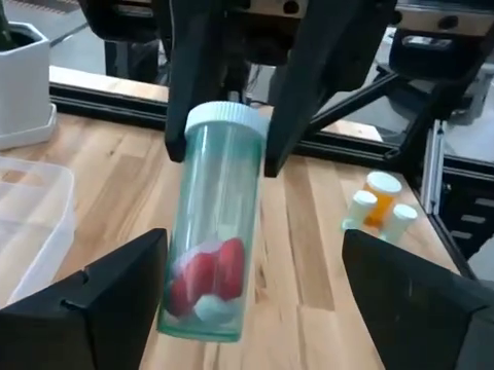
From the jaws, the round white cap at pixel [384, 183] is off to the right as seen in the photo.
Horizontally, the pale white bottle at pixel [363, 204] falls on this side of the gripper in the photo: right
